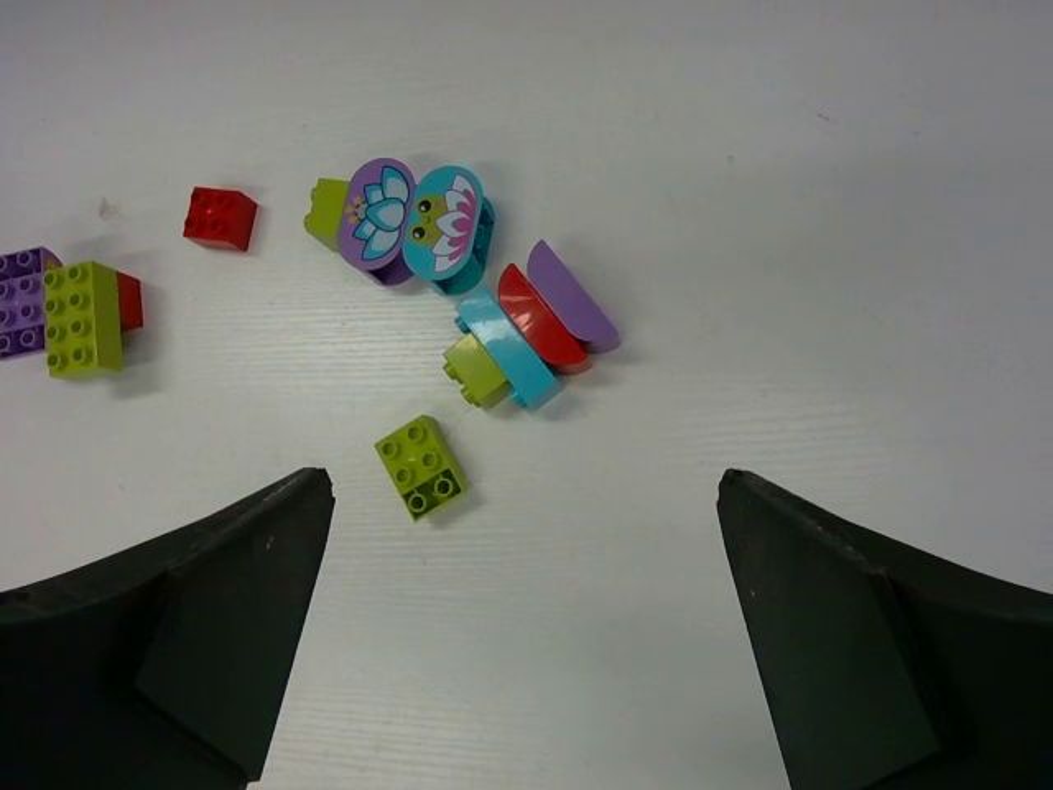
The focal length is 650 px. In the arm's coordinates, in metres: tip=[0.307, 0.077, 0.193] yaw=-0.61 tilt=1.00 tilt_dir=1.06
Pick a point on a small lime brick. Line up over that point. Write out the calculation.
Small lime brick: at (422, 468)
Spot straight below the gripper: (585, 483)
Gap right in the image ≈ -0.083 m
Gap up in the image ≈ 0.008 m
Image right, in the arm's axes = (cos(yaw), sin(yaw)) = (cos(-0.61), sin(-0.61)) = (0.820, -0.573)
Image up, in the arm's axes = (-sin(yaw), cos(yaw)) = (0.573, 0.820)
Move = gap right · image right + gap up · image up = -0.083 · (0.820, -0.573) + 0.008 · (0.573, 0.820) = (-0.063, 0.054) m
New position = tip + move = (0.307, 0.077) + (-0.063, 0.054) = (0.244, 0.131) m
Distance to move = √((-0.063)² + 0.054²) = 0.083 m
Lined up before the move (within 0.02 m)? 0.083 ≥ 0.02, so no
